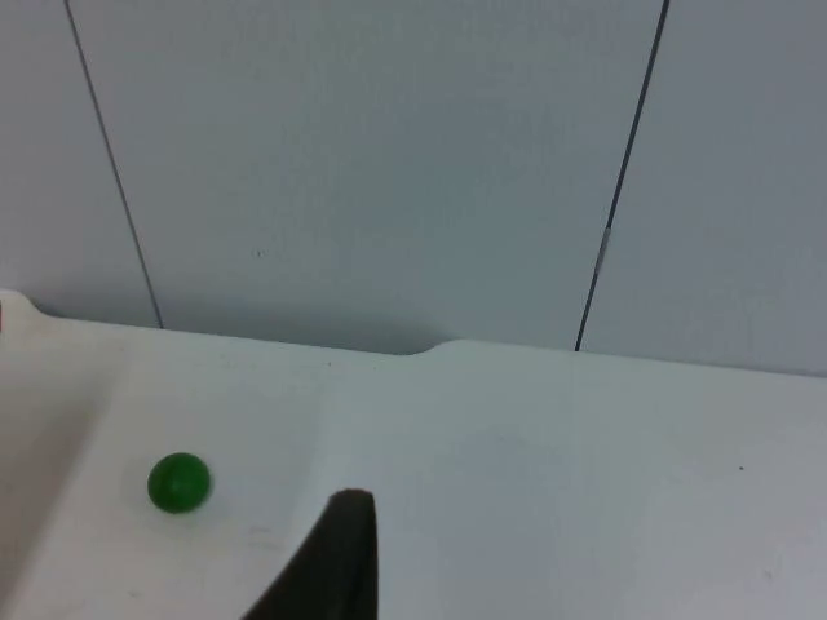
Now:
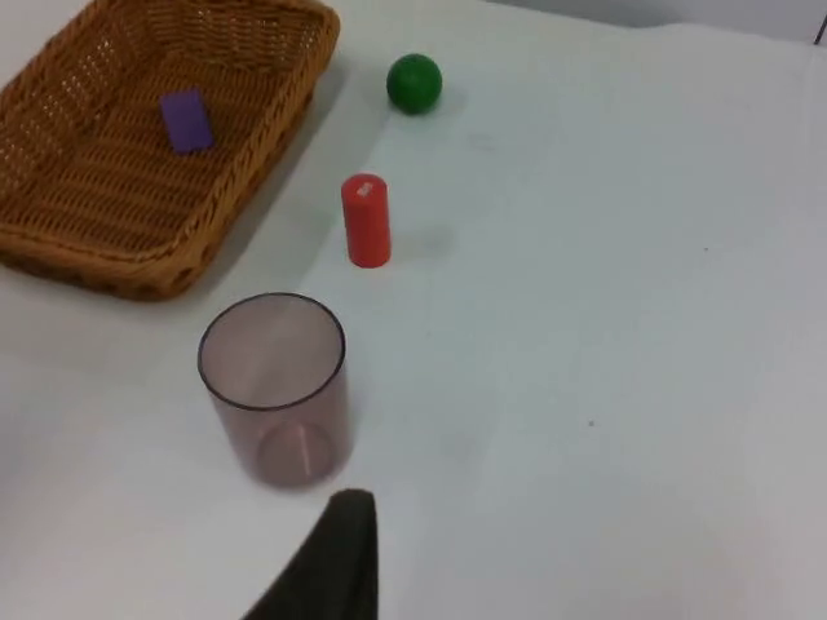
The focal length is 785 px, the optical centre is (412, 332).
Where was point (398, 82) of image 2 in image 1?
[162, 490]
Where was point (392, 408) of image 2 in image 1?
out of view
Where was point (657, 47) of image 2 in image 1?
[429, 374]
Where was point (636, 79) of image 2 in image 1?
[412, 420]
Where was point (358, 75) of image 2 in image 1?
[124, 461]
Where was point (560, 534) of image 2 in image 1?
out of view
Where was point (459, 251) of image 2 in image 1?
out of view
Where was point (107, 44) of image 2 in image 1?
out of view
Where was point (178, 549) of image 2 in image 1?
out of view
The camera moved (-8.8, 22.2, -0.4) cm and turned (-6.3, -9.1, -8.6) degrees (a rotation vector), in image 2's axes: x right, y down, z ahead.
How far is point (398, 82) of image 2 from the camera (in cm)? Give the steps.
Same point in image 1: (162, 490)
Lens distortion: small
Corrected for the turn = (162, 490) rotated by (6.3, 9.1, 8.6) degrees = (283, 370)
Parallax in y = 370 − 82 = 288 px
Pixels from centre = 370 − 332 = 38 px
Depth = (focal length × move down − pixels from centre × move ahead) ÷ parallax = (785 × 22.2 − 38 × (-0.4)) ÷ 288 = (17427 − (-15.2)) ÷ 288 = 17442.2 ÷ 288 = 60.6 cm
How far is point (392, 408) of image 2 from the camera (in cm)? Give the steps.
Same point in image 1: out of view, so can't triangulate
Depth ≈ 46.0 cm
